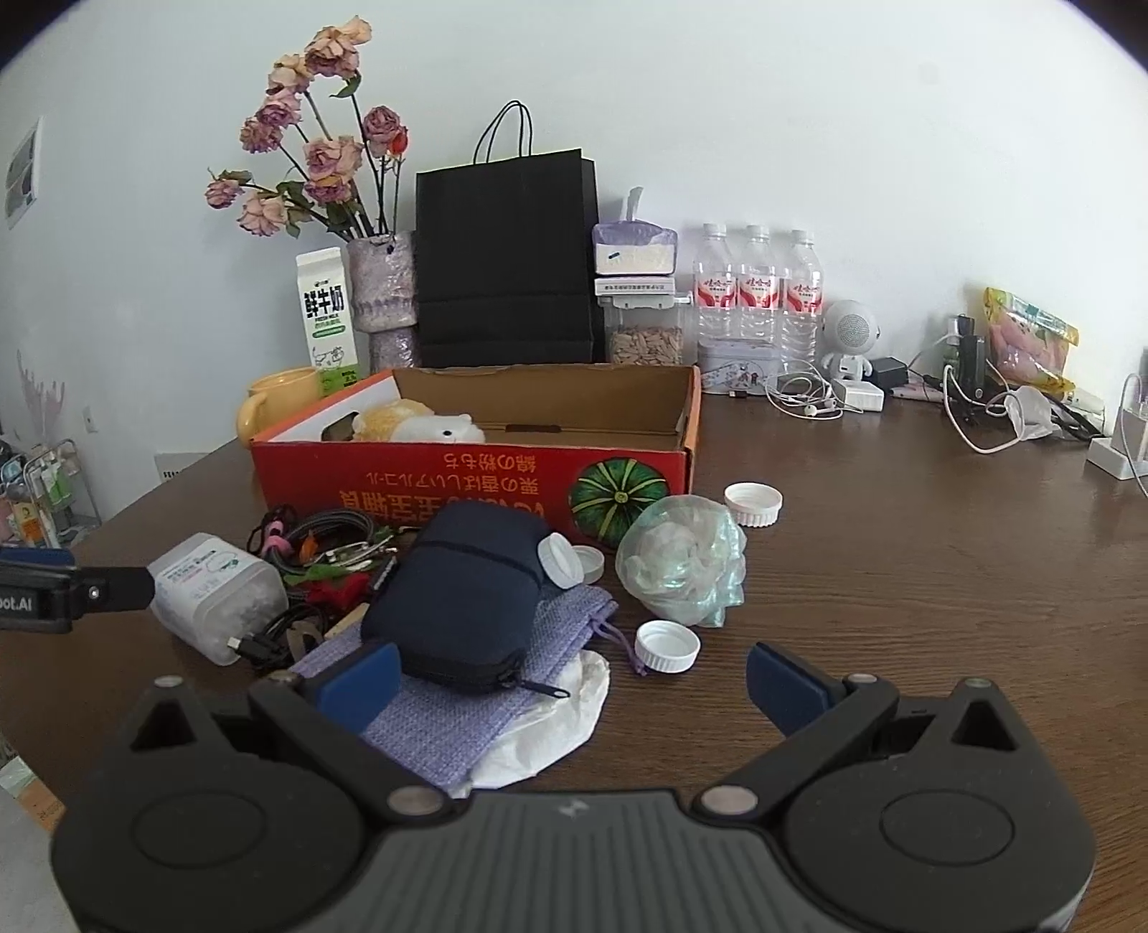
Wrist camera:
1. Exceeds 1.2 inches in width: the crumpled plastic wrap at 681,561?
Yes.
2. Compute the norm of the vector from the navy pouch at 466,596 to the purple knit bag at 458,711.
About 5.2 centimetres.
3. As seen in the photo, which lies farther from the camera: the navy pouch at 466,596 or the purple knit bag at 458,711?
The navy pouch.
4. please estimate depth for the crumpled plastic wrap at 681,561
About 24.2 centimetres.
